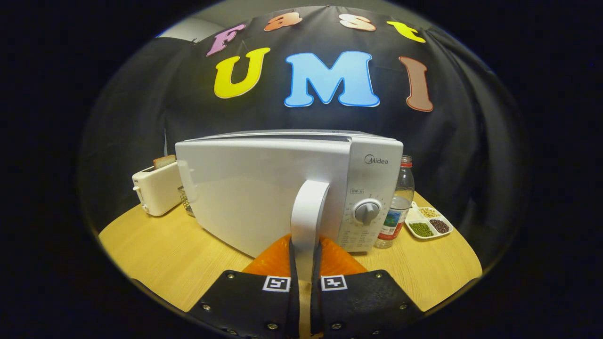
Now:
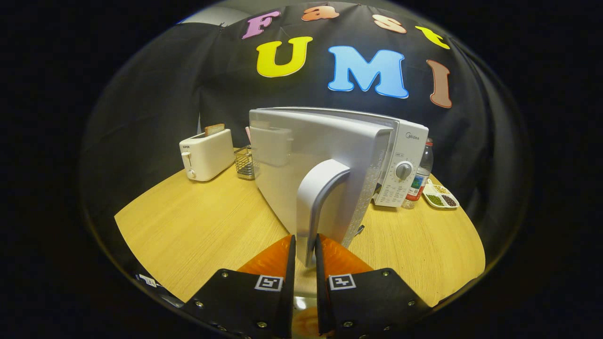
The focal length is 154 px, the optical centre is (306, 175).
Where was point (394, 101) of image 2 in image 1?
[362, 112]
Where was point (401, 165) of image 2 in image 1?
[362, 205]
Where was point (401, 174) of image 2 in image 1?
[363, 218]
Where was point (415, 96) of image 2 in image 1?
[387, 102]
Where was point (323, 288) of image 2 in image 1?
on the gripper
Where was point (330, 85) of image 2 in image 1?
[287, 102]
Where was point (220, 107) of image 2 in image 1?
[183, 133]
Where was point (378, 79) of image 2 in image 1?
[341, 87]
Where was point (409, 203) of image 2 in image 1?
[384, 242]
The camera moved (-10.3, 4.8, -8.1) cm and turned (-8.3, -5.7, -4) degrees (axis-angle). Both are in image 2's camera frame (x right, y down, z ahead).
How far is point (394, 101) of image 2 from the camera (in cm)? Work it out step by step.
In image 1: (362, 112)
Lens distortion: too large to triangulate
Depth ~ 48.3 cm
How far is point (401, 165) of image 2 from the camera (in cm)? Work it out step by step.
In image 1: (362, 205)
Lens distortion: too large to triangulate
Depth ~ 27.7 cm
